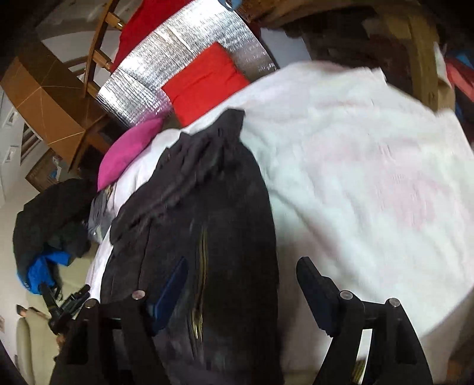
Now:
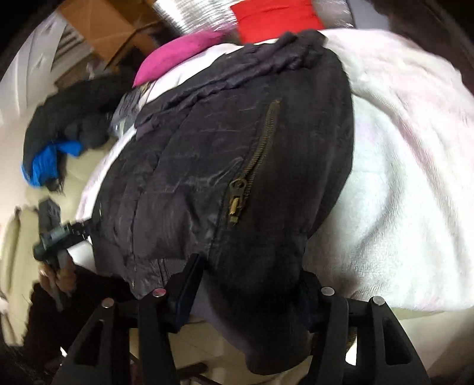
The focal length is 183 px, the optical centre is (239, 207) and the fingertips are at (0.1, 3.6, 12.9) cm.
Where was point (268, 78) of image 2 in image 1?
[197, 195]
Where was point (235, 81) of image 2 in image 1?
[174, 201]
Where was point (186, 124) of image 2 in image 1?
[149, 249]
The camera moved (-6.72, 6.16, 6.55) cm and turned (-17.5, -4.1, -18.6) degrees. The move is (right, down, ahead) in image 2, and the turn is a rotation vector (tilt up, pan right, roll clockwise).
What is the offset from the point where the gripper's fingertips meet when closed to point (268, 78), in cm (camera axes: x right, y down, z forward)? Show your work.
In image 1: (197, 195)
Lens distortion: too large to triangulate
Estimated depth ≈ 22.0 cm
Right of the camera ≈ 4.3 cm
Down from the camera ≈ -19.4 cm
Offset = (right, down, depth) − fingertips = (4.3, -19.4, 22.0) − (0.1, 3.6, 12.9) = (4.2, -23.0, 9.1) cm
If I closed now, would that point be between the fingertips? no
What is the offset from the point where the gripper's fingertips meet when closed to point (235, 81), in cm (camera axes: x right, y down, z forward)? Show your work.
In image 1: (174, 201)
Lens distortion: too large to triangulate
Estimated depth ≈ 24.4 cm
Right of the camera ≈ -0.7 cm
Down from the camera ≈ -20.4 cm
Offset = (right, down, depth) − fingertips = (-0.7, -20.4, 24.4) − (0.1, 3.6, 12.9) = (-0.8, -24.0, 11.5) cm
If I closed now, would that point be between the fingertips? no
